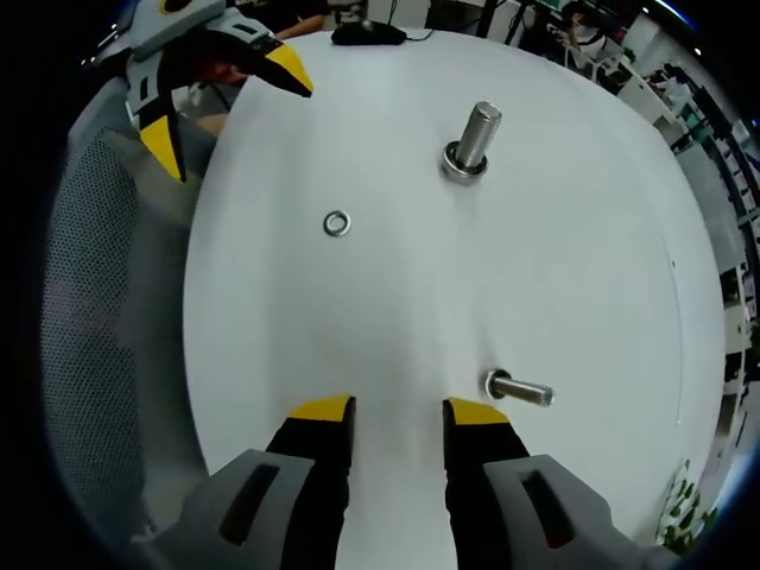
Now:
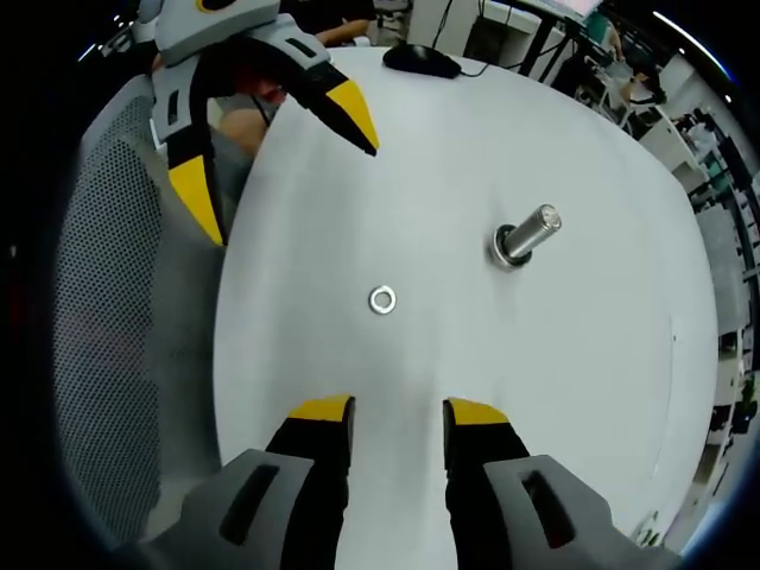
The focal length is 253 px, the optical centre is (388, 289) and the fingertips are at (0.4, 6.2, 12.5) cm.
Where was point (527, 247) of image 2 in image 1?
[479, 151]
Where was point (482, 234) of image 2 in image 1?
[433, 154]
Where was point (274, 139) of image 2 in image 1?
[235, 117]
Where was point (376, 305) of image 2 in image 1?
[332, 228]
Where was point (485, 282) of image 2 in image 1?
[441, 196]
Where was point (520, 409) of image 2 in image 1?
[510, 339]
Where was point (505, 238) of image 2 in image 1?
[456, 153]
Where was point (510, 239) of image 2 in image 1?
[460, 152]
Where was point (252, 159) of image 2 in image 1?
[216, 137]
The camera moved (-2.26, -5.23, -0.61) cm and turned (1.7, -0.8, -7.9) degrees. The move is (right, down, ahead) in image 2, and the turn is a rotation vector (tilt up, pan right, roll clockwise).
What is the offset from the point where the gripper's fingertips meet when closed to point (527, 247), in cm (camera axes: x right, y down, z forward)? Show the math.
Match in image 1: (479, 151)
Lens distortion: too large to triangulate
Depth ≈ 15.5 cm
Right of the camera ≈ 9.7 cm
Down from the camera ≈ -2.9 cm
From the fingertips = (right, down, depth) - fingertips = (9.7, -2.9, 15.5) - (0.4, 6.2, 12.5) = (9.3, -9.1, 3.0) cm
Between the fingers? no
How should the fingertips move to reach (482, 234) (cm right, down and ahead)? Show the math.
Match in image 1: (433, 154)
Lens distortion: too large to triangulate
Depth ≈ 19.4 cm
Right of the camera ≈ 7.7 cm
Down from the camera ≈ -4.6 cm
From the fingertips = (right, down, depth) - fingertips = (7.7, -4.6, 19.4) - (0.4, 6.2, 12.5) = (7.3, -10.8, 6.9) cm
Between the fingers? no
